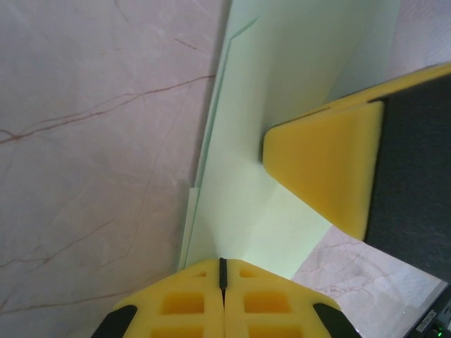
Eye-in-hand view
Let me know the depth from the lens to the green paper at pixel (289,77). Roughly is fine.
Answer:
96 millimetres
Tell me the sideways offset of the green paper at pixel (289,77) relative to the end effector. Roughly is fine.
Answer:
Right: 23 millimetres
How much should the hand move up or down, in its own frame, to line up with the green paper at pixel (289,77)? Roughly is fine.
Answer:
Up: 59 millimetres
